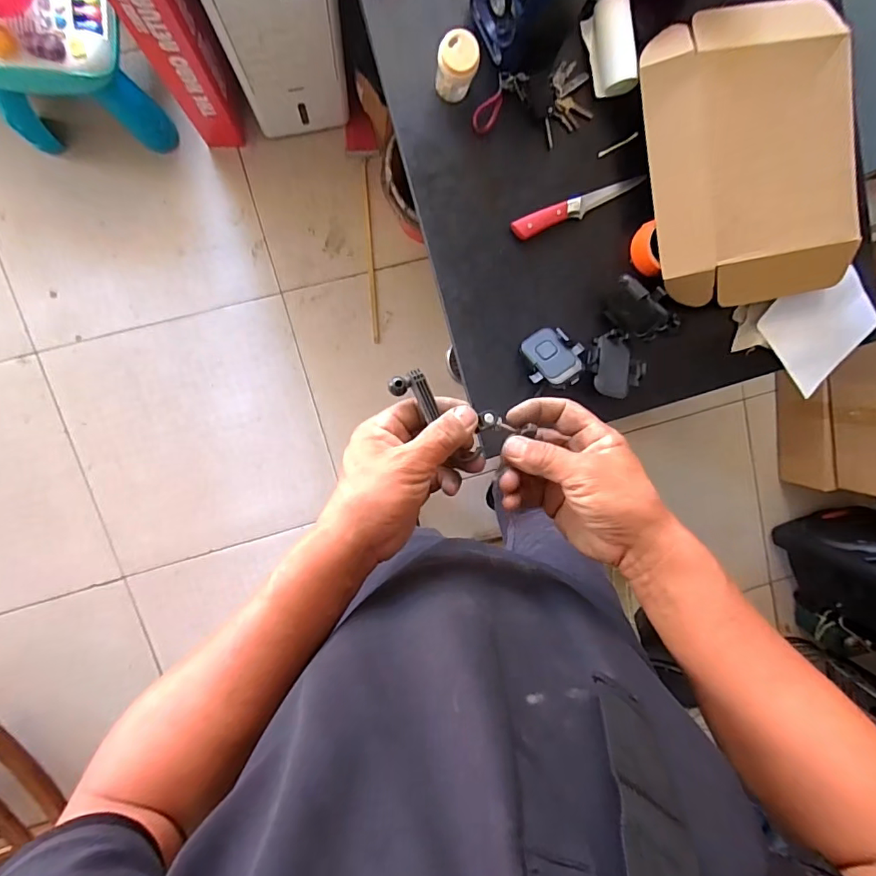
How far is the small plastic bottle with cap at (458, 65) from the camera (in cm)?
72.1
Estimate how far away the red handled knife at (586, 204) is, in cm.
80.5
